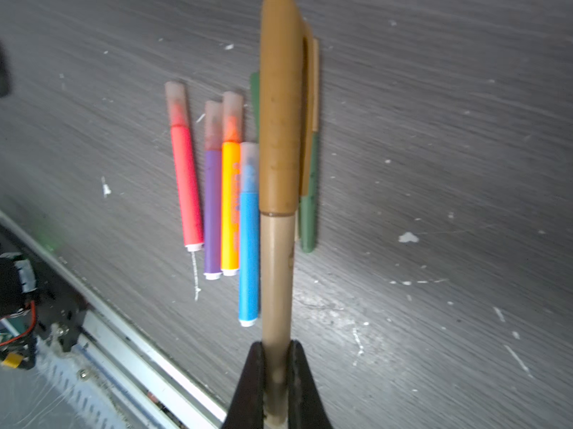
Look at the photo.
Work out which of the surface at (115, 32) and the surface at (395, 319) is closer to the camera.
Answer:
the surface at (395, 319)
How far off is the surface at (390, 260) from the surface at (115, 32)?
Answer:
12.3in
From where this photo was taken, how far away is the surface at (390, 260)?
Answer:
6.5in
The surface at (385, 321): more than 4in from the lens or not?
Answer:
yes
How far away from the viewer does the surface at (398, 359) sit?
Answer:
6.5in
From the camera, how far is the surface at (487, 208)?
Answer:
5.9in
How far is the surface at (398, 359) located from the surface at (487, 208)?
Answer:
4.2in
